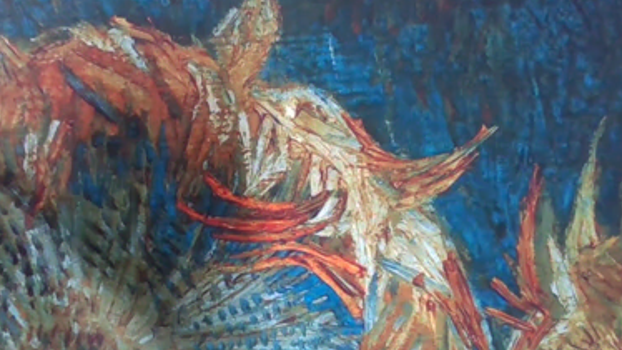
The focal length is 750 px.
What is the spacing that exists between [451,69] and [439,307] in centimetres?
13.5

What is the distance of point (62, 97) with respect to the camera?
420 mm

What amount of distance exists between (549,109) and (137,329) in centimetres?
26.5

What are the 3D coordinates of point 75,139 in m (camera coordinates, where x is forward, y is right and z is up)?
(0.419, -0.133, 0.020)

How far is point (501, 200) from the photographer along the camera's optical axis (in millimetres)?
434

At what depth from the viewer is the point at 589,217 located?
437 mm

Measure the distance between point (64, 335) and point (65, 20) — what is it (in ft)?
0.581

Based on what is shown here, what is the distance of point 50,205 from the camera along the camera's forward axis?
1.360 feet

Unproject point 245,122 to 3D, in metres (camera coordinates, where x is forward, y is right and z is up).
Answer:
(0.426, -0.037, 0.030)

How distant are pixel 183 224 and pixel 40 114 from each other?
0.333ft

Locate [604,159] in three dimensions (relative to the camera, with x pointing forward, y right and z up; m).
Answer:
(0.439, 0.167, 0.009)

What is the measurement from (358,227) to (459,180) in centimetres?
6.4

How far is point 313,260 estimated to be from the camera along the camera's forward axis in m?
0.425

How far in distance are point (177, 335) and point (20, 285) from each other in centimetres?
9.2

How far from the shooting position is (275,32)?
0.429 m

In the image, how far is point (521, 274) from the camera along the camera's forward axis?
433 mm

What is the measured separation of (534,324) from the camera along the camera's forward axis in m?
0.432

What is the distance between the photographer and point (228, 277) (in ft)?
1.383
